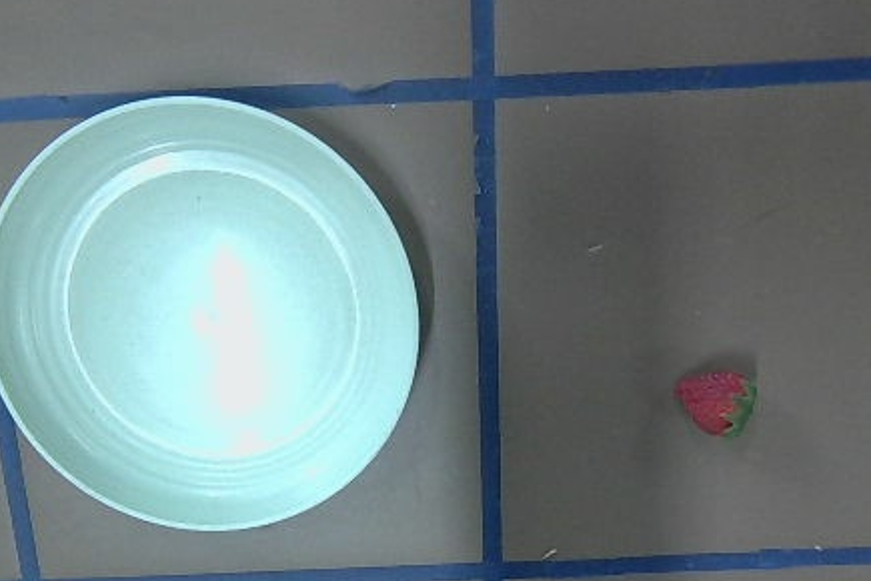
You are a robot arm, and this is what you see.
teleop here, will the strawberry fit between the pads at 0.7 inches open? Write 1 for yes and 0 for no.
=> 0
